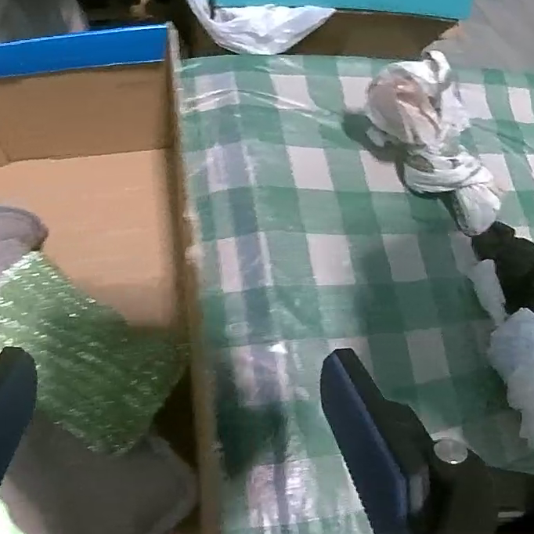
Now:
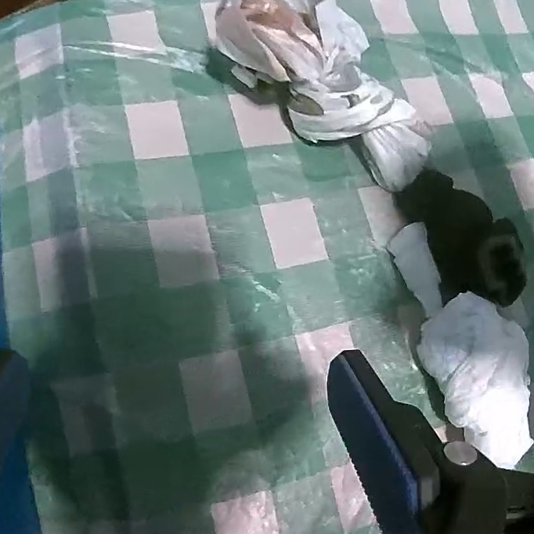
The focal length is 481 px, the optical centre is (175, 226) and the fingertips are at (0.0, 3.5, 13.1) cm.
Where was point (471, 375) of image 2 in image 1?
[528, 368]
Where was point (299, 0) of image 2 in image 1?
[430, 86]
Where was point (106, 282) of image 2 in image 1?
[279, 274]
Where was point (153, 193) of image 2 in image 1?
[309, 214]
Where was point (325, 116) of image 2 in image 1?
[434, 173]
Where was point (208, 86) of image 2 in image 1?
[345, 141]
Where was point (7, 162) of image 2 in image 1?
[191, 174]
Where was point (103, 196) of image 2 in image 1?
[275, 210]
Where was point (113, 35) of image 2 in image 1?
[276, 90]
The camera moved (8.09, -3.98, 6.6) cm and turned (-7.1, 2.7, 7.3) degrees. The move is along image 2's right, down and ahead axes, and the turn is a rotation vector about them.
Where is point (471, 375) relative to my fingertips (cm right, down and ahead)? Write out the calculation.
In image 1: (528, 368)
Lens distortion: noticeable, but triangulation still works here
Corrected for the turn = (528, 368) rotated by (7.1, -2.7, -7.3) degrees = (498, 260)
Shift in y = 260 - 375 = -115 px
Pixels from centre = 260 - 226 = 34 px
Depth = (focal length · move down - pixels from centre · move ahead) / shift = (481 · (-3.98) - 34 · 6.6) / (-115) = (-1914.38 - 224.4) / (-115) = -2138.78 / (-115) = 18.6 cm
Right of the camera ≈ 13.8 cm
Down from the camera ≈ 6.9 cm
Offset = (right, down, depth) - fingertips = (13.8, 6.9, 18.6) - (0.0, 3.5, 13.1) = (13.8, 3.4, 5.5) cm
Is that point where the fingertips would close? no
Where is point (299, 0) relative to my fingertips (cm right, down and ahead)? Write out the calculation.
In image 1: (430, 86)
Lens distortion: too large to triangulate
Depth ≈ 19.4 cm
Right of the camera ≈ 5.6 cm
Down from the camera ≈ -10.2 cm
Offset = (right, down, depth) - fingertips = (5.6, -10.2, 19.4) - (0.0, 3.5, 13.1) = (5.6, -13.7, 6.3) cm
Is that point where the fingertips would close? no
